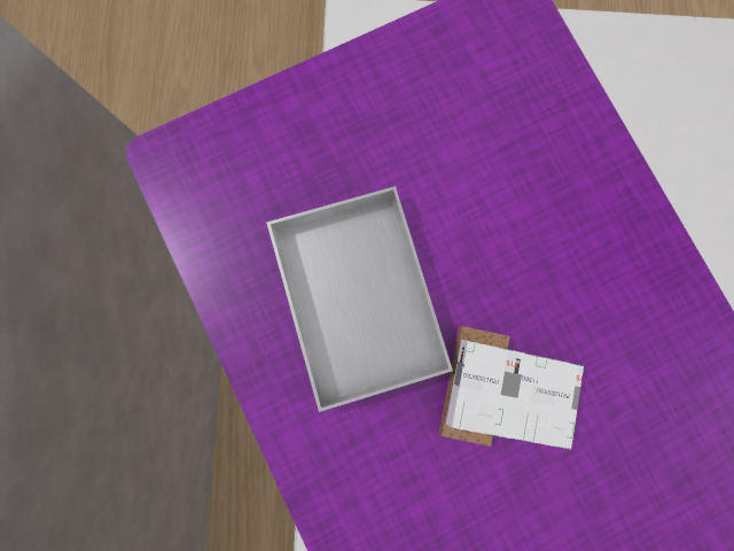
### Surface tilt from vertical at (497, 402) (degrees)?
79

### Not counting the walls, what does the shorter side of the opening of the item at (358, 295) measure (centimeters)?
10.0

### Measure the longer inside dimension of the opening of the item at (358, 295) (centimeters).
14.4

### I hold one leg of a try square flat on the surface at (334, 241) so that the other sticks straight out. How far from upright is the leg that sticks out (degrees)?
0

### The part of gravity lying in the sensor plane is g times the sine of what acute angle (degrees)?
7

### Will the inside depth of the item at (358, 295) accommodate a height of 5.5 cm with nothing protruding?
no

